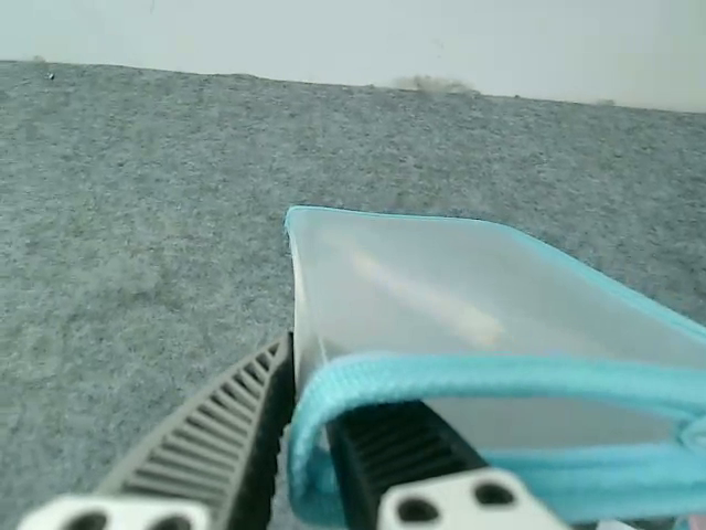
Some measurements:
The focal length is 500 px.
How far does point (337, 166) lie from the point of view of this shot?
approximately 30.4 cm
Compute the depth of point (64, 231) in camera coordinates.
approximately 26.3 cm
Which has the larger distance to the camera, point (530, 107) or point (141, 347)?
point (530, 107)
